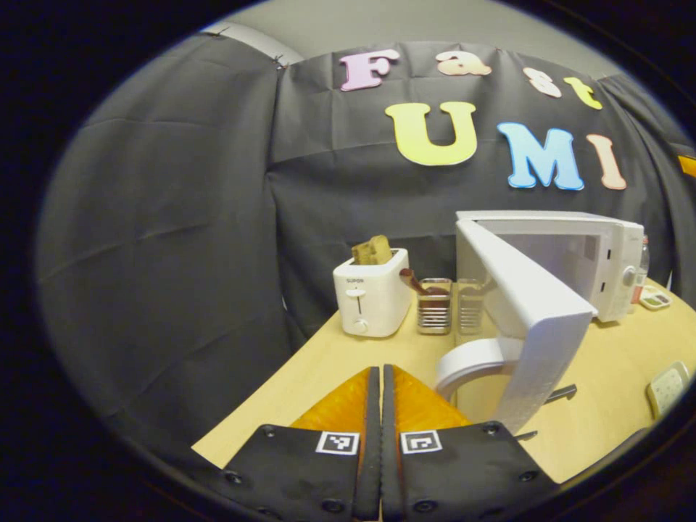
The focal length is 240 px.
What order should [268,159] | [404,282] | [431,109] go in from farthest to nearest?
[268,159], [431,109], [404,282]

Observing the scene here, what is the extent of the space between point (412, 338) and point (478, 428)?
0.442 m

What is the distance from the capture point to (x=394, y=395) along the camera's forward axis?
98mm

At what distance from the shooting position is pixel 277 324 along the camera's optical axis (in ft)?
2.816

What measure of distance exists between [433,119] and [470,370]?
3.072 feet

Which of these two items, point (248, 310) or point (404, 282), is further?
point (248, 310)

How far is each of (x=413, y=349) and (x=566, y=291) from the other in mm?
399

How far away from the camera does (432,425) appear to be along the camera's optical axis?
0.068 meters

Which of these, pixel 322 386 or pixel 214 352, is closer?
pixel 322 386

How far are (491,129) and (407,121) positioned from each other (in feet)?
1.094

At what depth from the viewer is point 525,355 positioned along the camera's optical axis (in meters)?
0.068

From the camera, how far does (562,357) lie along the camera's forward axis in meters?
0.062

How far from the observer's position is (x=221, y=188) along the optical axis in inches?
25.42

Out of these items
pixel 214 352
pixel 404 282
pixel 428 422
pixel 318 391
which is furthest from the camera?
pixel 214 352

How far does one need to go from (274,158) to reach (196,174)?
1.205 feet

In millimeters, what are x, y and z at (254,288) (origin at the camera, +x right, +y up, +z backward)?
(-336, -110, -777)

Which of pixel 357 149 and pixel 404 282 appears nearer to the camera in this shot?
pixel 404 282

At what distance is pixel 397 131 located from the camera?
0.723 metres

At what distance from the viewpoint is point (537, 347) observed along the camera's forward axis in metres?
0.065

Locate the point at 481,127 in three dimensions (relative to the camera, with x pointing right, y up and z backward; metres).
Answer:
(0.477, 0.585, -0.632)

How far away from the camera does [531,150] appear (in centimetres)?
59.1

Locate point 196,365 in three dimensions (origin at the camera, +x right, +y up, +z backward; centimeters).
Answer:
(-45.7, -33.5, -50.4)

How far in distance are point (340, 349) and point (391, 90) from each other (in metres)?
1.069
